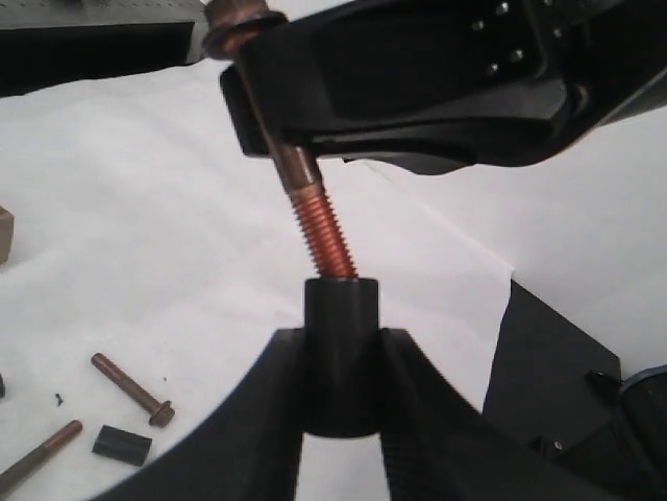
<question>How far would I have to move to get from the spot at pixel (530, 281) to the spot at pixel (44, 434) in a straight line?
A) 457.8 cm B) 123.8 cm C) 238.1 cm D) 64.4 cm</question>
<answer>D) 64.4 cm</answer>
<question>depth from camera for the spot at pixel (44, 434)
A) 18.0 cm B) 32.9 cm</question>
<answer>B) 32.9 cm</answer>
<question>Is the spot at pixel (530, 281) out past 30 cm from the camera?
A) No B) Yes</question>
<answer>B) Yes</answer>
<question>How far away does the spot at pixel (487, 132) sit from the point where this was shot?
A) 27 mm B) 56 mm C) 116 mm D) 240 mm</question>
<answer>C) 116 mm</answer>
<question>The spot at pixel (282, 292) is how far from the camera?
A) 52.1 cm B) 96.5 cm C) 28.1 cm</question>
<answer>A) 52.1 cm</answer>
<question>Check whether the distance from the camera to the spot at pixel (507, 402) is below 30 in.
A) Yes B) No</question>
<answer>A) Yes</answer>
